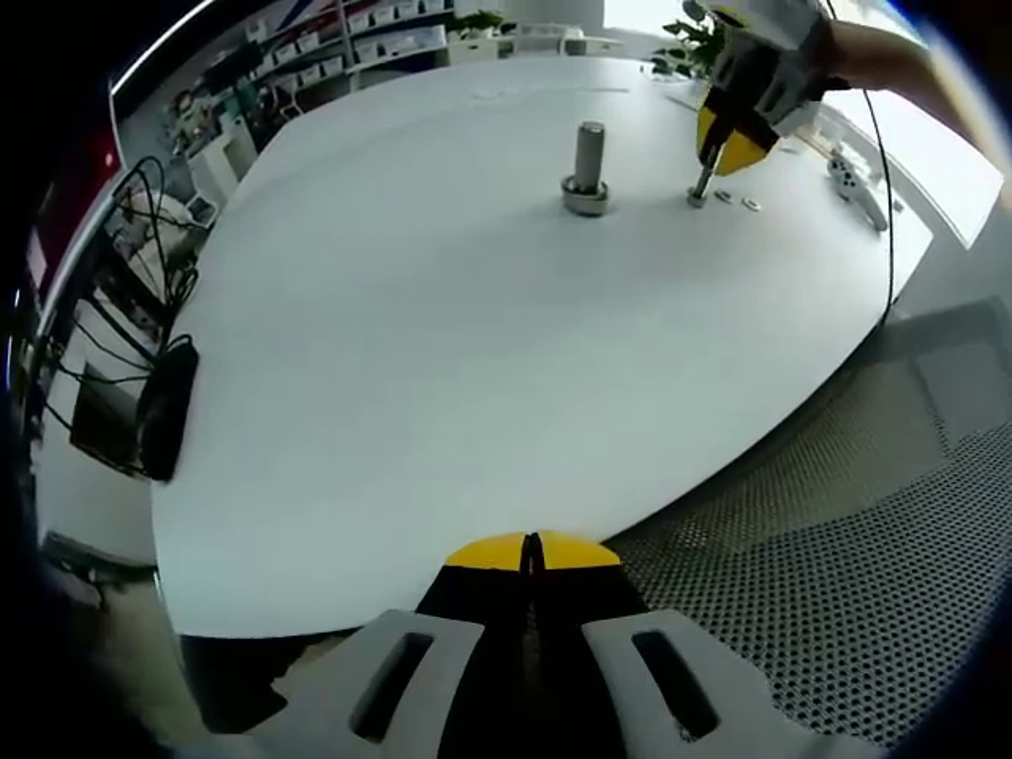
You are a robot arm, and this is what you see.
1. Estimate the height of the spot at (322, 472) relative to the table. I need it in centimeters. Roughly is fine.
0 centimeters.
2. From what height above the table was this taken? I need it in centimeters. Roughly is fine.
15 centimeters.
